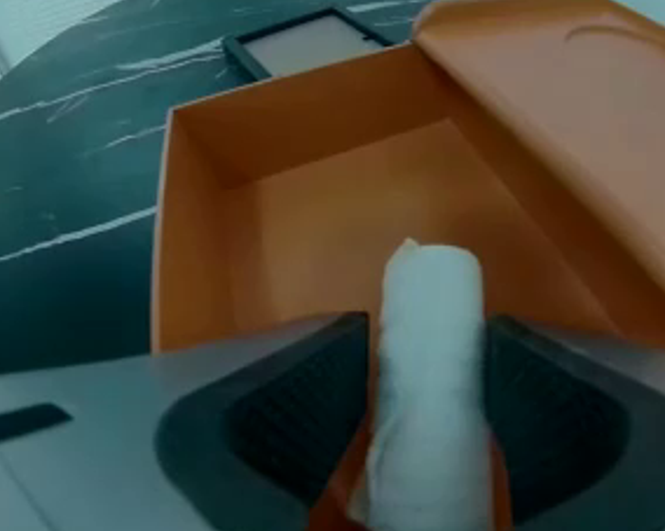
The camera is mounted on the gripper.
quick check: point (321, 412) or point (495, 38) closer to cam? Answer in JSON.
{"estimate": "point (321, 412)"}
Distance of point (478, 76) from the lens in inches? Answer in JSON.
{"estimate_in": 4.5}
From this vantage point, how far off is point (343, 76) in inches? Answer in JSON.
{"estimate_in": 6.0}
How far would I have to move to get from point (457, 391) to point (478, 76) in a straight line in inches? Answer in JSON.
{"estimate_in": 4.4}
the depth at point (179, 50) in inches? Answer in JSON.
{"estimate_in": 11.2}
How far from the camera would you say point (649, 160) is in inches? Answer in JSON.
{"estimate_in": 3.3}
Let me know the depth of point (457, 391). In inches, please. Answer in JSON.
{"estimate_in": 3.9}
